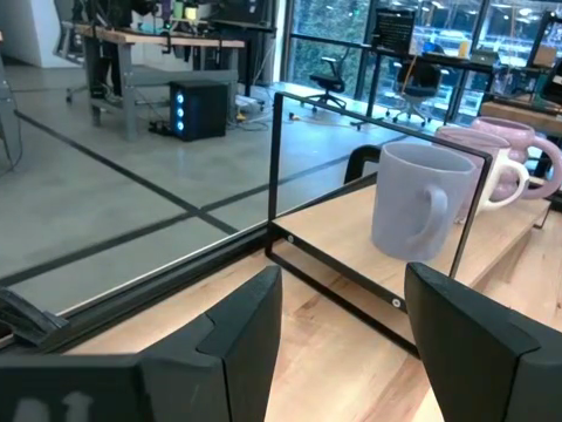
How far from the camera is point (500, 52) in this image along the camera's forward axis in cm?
338.0

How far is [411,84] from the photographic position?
364.0 centimetres

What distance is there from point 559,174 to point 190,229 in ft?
5.92

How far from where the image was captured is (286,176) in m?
2.86

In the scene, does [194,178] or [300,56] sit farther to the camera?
[300,56]

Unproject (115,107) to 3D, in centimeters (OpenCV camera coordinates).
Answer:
(-134.7, -84.7, 318.8)

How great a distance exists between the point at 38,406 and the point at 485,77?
401.4 cm

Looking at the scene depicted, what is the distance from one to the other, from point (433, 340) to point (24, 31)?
18.455ft

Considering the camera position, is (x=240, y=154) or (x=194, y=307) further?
(x=240, y=154)

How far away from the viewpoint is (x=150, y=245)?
6.209 feet

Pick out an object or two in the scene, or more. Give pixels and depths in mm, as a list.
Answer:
- blue mug (420, 201): 323 mm

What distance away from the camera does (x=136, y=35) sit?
280.1cm

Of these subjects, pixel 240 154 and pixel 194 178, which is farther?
pixel 240 154

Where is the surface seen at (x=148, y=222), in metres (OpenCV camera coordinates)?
(-0.710, 0.060, 2.087)

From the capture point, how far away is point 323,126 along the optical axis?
14.096 ft

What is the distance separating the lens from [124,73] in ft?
9.70

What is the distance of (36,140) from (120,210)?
1.40 meters

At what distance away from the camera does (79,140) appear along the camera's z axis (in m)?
3.13
